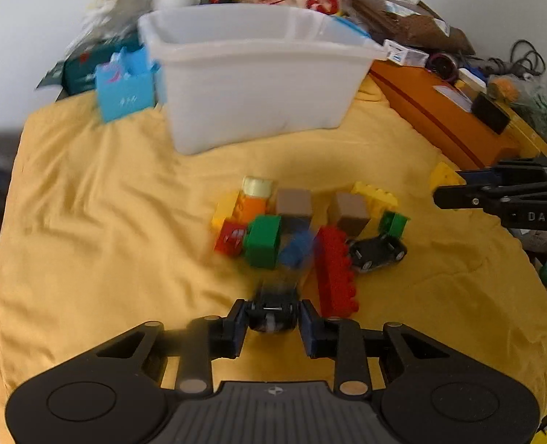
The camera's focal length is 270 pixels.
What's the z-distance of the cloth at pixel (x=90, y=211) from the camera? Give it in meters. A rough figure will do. about 0.22 meters
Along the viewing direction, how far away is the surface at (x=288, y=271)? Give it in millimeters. about 210 millimeters
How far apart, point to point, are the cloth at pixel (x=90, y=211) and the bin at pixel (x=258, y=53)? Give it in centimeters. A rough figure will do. about 21 centimeters
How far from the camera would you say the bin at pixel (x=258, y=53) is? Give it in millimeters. about 212 millimeters
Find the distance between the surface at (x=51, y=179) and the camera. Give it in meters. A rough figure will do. about 0.22 meters
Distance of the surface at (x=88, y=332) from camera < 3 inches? no
